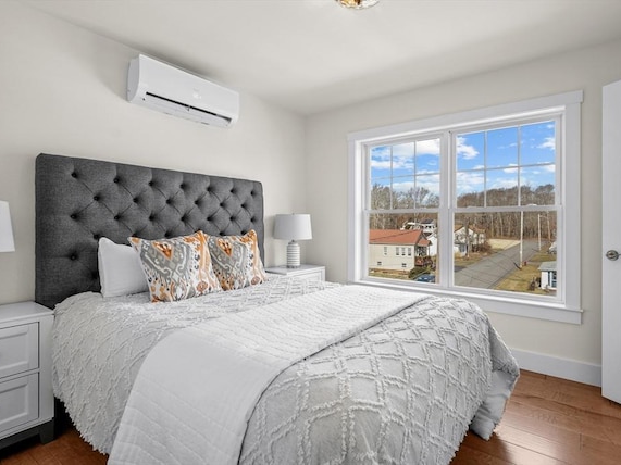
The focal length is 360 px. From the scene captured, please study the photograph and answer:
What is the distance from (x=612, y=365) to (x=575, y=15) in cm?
217

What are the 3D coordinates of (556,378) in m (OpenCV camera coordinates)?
(1.81, 1.08, 2.60)

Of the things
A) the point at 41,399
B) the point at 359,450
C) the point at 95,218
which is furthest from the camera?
the point at 95,218

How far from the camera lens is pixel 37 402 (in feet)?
6.11

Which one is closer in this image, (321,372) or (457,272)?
(321,372)

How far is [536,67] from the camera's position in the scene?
8.78ft

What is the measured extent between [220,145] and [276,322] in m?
2.15

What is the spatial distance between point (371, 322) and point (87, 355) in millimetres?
1233

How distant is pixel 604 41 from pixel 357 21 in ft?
5.64

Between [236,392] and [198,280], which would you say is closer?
[236,392]

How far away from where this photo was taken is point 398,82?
10.2 ft

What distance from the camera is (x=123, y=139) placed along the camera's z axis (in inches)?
101

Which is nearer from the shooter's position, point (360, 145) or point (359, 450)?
point (359, 450)

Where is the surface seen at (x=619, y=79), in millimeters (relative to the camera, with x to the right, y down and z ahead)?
(2088, -1032, 2371)

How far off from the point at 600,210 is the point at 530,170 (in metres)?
0.58

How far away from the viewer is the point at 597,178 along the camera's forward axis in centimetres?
245

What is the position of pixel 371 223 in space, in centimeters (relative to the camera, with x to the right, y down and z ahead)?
(64, -10, 378)

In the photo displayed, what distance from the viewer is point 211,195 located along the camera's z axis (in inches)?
117

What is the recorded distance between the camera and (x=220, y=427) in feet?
3.24

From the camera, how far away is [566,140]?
2570mm

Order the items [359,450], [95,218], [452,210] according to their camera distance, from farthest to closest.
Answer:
[452,210]
[95,218]
[359,450]

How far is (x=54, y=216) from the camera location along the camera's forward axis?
6.89 feet

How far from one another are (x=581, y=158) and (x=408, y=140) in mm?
1416
